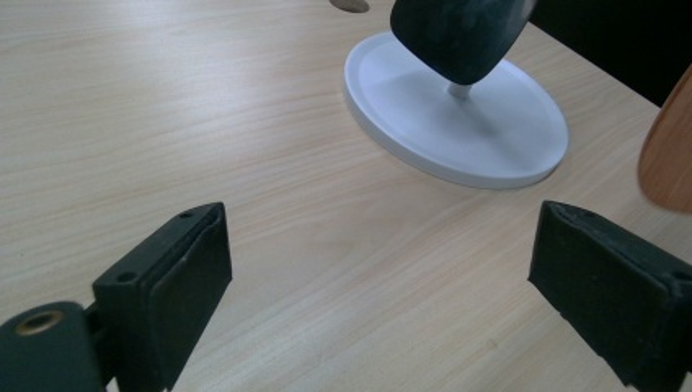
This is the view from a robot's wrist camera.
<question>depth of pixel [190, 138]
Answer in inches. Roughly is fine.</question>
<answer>9</answer>
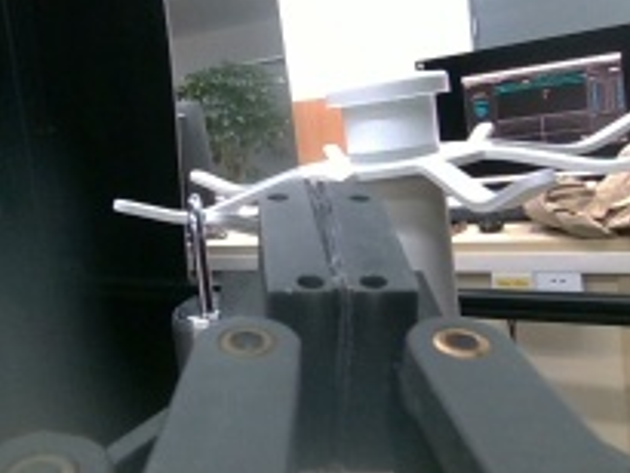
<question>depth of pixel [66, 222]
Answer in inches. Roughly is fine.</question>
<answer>59</answer>
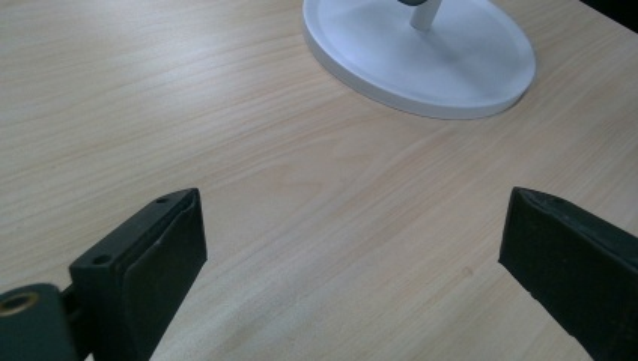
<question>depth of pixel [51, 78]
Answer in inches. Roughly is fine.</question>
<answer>8</answer>
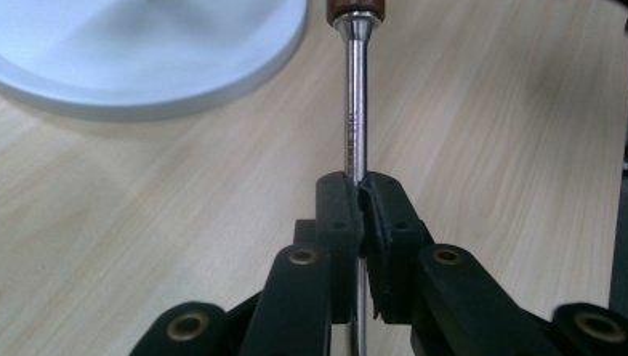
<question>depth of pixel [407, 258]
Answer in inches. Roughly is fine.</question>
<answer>3</answer>
